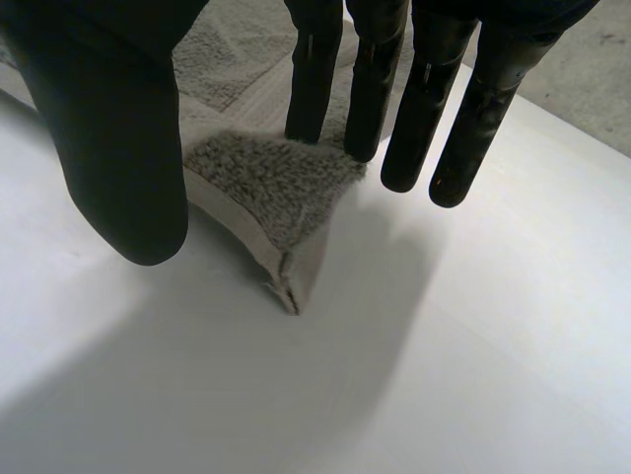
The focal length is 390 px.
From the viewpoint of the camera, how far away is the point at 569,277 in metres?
0.384

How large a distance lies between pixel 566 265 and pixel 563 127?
0.849 ft

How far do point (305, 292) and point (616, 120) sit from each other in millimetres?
534

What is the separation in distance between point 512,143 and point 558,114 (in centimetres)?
14.6

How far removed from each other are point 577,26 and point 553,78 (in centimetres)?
6.6

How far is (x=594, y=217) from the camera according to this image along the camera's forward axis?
0.451 meters

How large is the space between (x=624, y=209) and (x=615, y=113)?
15.1cm

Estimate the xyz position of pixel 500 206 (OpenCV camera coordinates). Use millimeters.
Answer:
(201, -29, 413)

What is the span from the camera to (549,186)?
45.9 cm

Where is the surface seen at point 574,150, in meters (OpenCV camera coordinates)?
(0.356, -0.113, 0.522)

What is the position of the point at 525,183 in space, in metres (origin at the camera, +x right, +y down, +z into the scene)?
(0.248, -0.059, 0.449)

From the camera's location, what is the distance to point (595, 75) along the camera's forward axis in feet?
1.722

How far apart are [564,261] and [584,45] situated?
32.4cm

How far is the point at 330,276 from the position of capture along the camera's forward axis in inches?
12.09

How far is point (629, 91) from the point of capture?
516 mm

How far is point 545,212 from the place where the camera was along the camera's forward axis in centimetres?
42.9

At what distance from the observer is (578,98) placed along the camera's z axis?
1.786 ft

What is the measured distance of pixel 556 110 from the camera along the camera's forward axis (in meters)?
0.563
